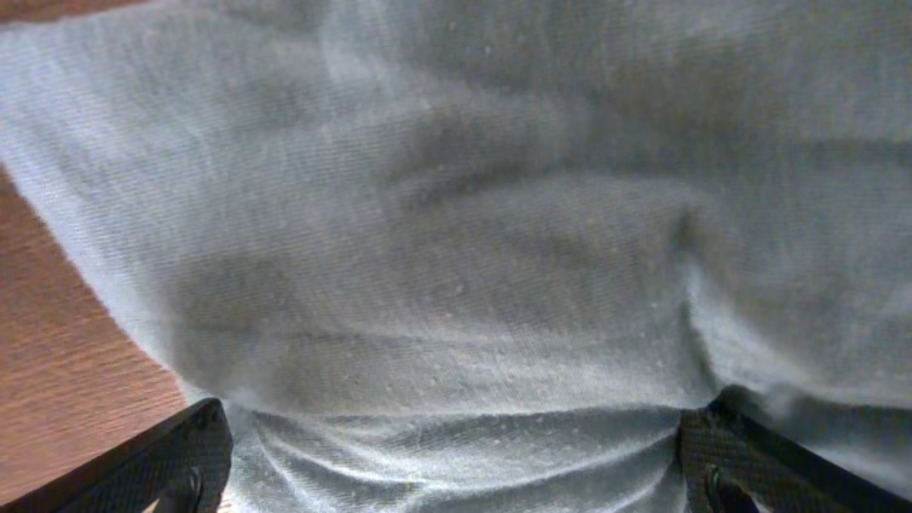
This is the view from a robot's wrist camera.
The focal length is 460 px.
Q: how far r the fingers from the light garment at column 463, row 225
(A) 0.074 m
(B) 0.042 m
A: (B)
